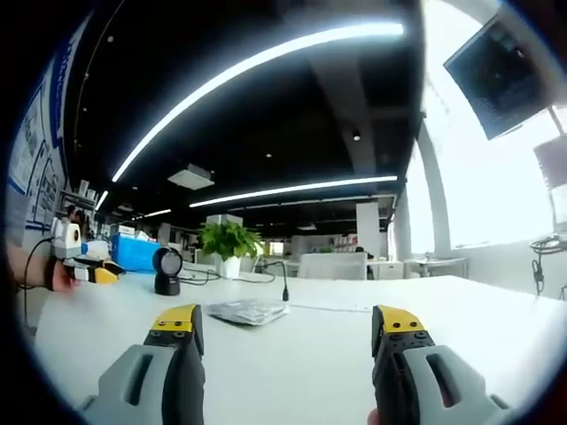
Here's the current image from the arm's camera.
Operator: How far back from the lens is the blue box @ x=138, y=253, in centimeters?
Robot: about 58.2 cm
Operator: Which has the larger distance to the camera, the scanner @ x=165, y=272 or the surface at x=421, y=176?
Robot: the surface at x=421, y=176
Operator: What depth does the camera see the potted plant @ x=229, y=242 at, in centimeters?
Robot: about 91.5 cm
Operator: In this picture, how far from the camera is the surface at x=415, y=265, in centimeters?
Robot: about 165.1 cm
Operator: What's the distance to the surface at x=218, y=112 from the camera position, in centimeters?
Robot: about 230.7 cm
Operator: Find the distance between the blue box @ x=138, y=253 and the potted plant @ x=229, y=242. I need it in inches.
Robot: about 18.5 in
